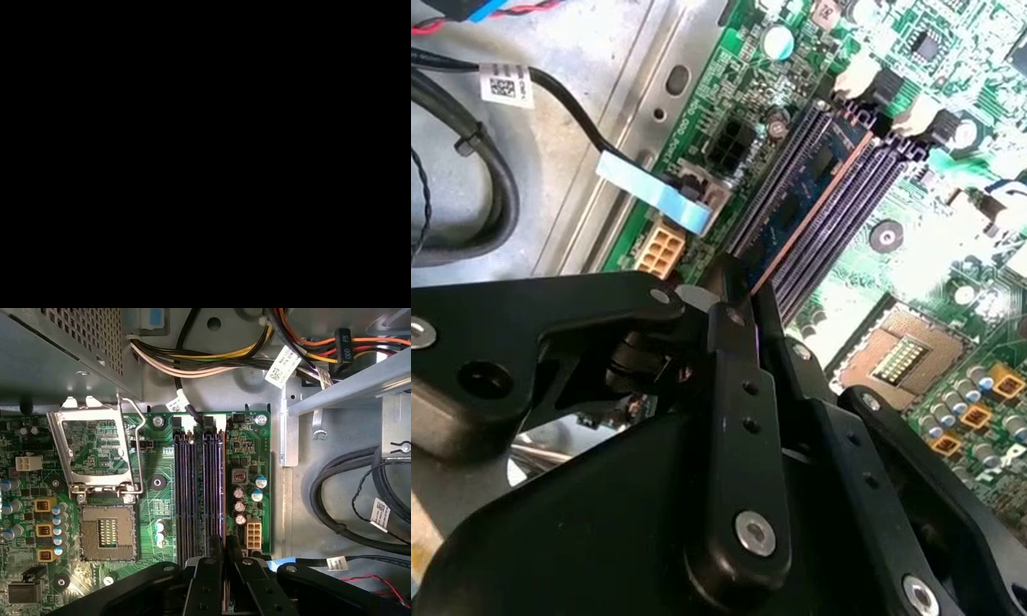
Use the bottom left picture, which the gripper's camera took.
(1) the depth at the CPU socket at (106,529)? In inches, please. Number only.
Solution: 7.3
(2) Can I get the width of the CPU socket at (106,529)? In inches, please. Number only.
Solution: 1.5
